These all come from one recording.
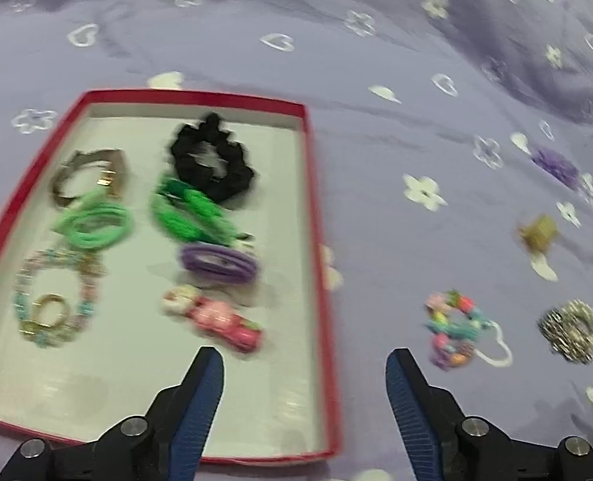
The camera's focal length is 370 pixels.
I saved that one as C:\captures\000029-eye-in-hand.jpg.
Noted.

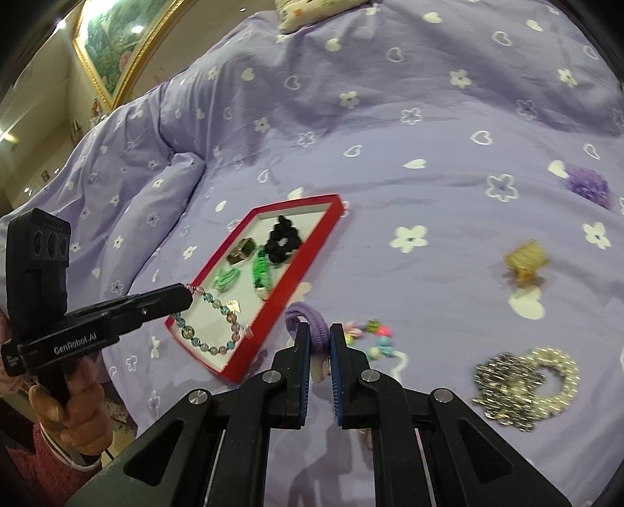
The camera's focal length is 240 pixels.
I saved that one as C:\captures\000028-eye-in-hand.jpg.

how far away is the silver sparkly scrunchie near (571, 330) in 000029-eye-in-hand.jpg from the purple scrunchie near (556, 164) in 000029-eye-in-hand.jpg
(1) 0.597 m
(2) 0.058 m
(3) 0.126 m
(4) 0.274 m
4
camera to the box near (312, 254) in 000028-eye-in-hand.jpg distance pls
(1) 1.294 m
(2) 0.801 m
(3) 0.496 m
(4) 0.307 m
4
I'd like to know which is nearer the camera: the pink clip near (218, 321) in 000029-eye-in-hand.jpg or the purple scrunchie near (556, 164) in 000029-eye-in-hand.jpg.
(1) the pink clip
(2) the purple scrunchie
1
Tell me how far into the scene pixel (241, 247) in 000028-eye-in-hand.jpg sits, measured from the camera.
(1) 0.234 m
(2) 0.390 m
2
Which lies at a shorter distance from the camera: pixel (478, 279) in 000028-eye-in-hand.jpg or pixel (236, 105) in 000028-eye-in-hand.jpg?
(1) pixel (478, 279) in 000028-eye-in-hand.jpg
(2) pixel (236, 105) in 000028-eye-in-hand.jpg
1
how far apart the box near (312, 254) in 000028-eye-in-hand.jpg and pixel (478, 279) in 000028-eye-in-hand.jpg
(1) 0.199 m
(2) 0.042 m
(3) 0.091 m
1
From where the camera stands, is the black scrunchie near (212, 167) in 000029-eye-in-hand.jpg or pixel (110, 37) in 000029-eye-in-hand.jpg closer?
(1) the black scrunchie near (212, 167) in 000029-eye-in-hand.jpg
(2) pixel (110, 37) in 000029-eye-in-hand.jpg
1
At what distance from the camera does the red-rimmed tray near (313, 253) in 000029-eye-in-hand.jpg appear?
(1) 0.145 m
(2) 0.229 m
2
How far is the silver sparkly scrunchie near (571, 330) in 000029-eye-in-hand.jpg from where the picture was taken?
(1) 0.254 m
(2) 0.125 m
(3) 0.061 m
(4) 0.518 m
1
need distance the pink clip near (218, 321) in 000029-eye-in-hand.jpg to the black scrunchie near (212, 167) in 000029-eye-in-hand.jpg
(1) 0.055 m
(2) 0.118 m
2
